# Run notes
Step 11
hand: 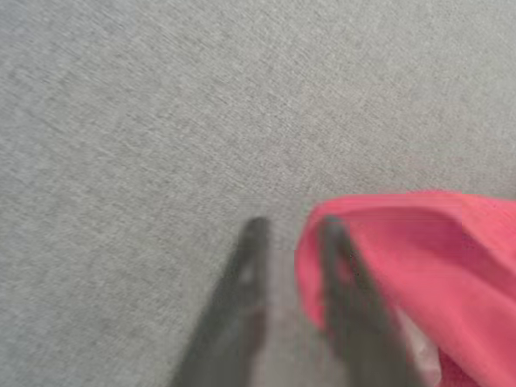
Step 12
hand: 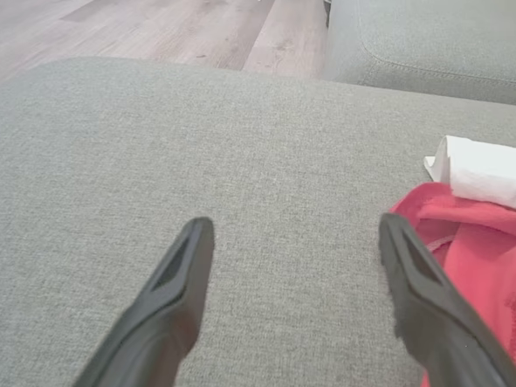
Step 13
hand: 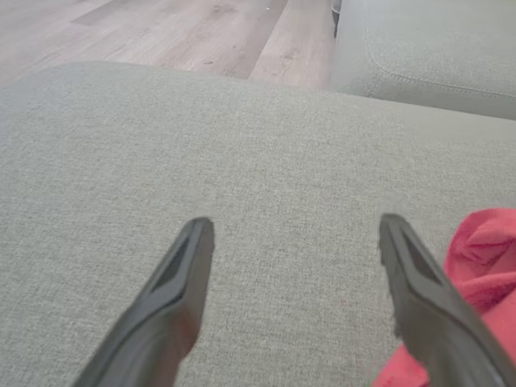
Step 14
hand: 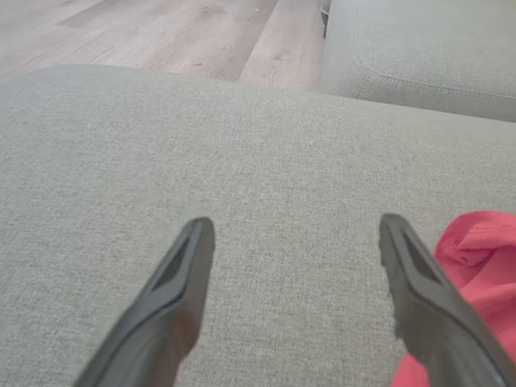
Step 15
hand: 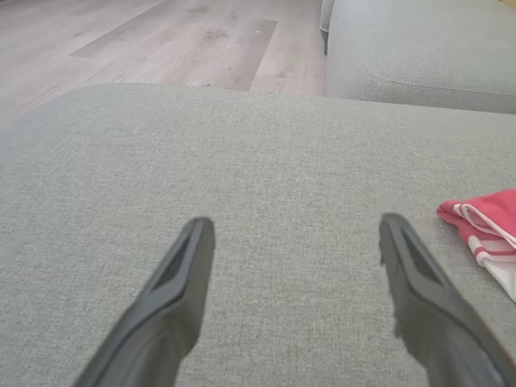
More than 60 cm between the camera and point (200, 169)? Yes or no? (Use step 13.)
No
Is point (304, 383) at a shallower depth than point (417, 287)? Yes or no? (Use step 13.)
No
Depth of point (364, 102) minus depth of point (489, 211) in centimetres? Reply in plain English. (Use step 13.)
About 20.3 cm.
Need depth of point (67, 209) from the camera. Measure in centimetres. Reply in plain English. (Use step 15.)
Maybe 30.1 cm.
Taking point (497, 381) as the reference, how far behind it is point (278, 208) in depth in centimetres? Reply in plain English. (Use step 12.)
Something like 21.3 cm.
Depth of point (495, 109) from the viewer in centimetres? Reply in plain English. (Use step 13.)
Its depth is about 61.8 cm.
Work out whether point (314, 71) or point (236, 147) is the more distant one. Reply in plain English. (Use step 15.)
That's point (314, 71).
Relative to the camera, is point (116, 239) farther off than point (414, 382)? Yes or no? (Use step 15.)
Yes
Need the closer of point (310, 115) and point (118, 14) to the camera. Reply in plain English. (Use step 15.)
Point (310, 115) is nearer the lens.
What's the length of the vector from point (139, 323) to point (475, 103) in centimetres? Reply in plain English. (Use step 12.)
They're about 45.0 cm apart.
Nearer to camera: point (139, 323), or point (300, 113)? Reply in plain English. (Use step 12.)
Pretty sure it's point (139, 323).
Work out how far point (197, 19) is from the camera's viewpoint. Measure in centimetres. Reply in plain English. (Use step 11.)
Estimated at 17.9 cm.
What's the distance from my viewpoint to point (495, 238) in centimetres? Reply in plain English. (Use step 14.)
Depth: 21.2 cm.
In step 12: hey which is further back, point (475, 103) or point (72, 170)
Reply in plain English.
The more distant is point (475, 103).
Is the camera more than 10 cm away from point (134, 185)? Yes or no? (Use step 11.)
Yes
